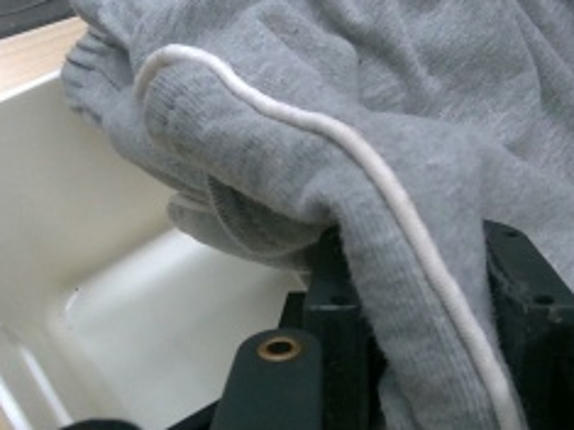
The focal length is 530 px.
**Question:** Tell me how far into the scene the garment at (433, 177) sits, measured from the camera. Tell me briefly.
**Answer:** Roughly 3.2 inches.

**Question:** Using depth, how far is pixel (431, 157) from pixel (516, 375)? Tell me briefly.
**Answer:** My estimate is 1.4 inches.

**Question:** How far is it from pixel (470, 52) over to the garment at (433, 177)? Tell me briefly.
**Answer:** Looks like 3.3 inches.

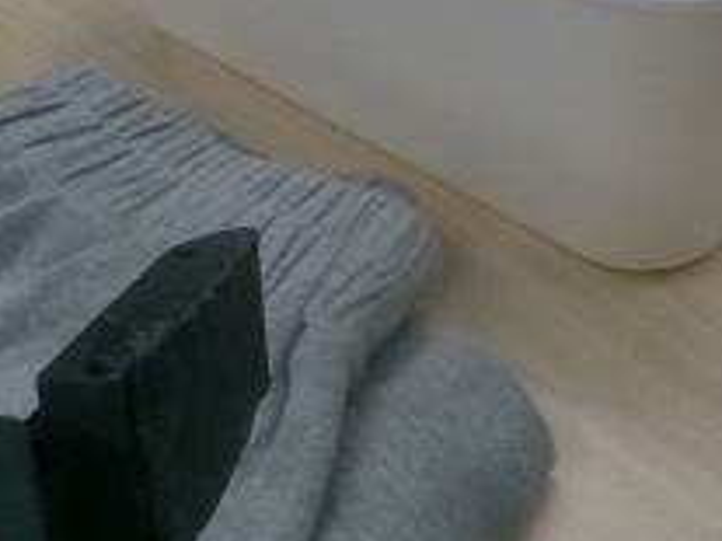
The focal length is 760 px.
**Question:** Tell me how far into the scene pixel (681, 190) sits, measured from the camera. Tell me briefly.
**Answer:** Roughly 7.1 inches.

**Question:** Using depth, how far is pixel (681, 190) from pixel (556, 158)? Tell me briefly.
**Answer:** My estimate is 1.3 inches.

**Question:** How far is it from pixel (612, 273) over to pixel (294, 451)? Tell me briefly.
**Answer:** Looks like 4.3 inches.

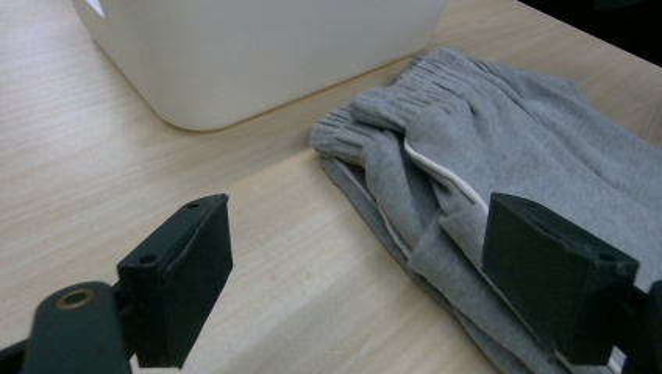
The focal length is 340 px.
**Question:** Tell me how far into the scene the white bin at (258, 53) sits, measured from the camera. Tell me briefly.
**Answer:** Roughly 7.3 inches.

**Question:** Using depth, how far is pixel (658, 206) from the white bin at (258, 53)? Tell me briefly.
**Answer:** My estimate is 10.1 inches.

**Question:** How far is it from pixel (416, 326) over to pixel (234, 243)? Tell me briefly.
**Answer:** Looks like 3.7 inches.

